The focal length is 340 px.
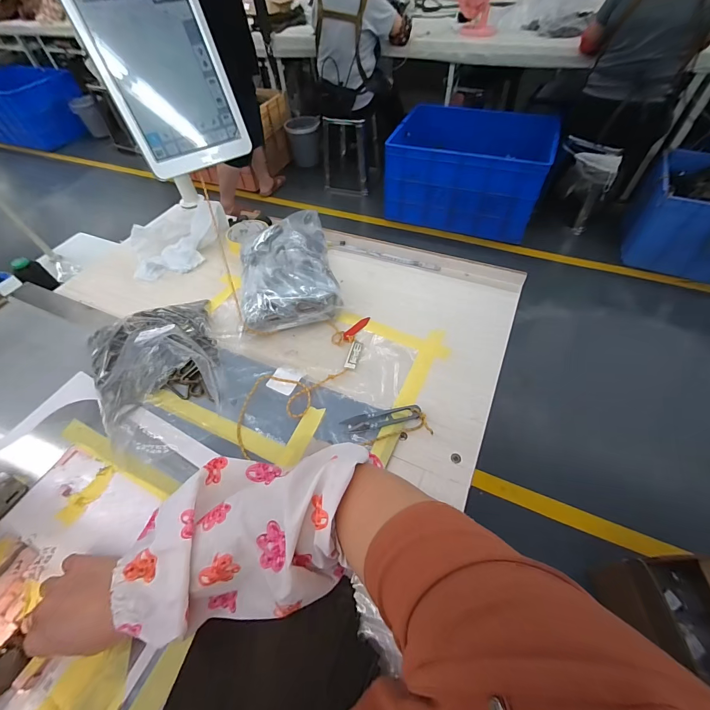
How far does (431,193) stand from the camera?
188.6 centimetres

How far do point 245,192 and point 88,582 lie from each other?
2548mm

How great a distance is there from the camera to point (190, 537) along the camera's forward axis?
0.908ft

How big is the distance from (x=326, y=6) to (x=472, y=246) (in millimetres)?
1505

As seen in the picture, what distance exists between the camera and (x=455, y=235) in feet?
6.961

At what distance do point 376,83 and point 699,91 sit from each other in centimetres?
167.3

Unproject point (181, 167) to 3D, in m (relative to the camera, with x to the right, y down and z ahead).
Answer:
(-0.241, -0.261, 0.471)

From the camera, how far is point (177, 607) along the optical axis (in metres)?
0.253

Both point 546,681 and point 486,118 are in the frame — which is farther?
point 486,118

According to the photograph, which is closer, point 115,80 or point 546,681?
point 546,681

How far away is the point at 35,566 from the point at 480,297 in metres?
0.672

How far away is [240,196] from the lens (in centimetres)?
236.4

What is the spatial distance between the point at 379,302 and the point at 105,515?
45.9 centimetres

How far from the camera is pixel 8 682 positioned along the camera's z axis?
0.298 meters

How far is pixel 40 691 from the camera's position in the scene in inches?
11.57

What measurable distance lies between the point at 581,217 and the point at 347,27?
1.654 metres

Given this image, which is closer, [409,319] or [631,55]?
[409,319]

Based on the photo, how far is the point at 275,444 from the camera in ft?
1.376

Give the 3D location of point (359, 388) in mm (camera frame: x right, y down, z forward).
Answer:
(7, 46, 468)

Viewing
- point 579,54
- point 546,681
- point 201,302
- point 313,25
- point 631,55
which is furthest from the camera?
point 313,25

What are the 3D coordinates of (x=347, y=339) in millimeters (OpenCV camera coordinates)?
(-12, -23, 522)

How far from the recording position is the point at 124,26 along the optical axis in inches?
15.77

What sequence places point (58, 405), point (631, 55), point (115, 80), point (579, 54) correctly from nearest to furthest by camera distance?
point (115, 80), point (58, 405), point (631, 55), point (579, 54)
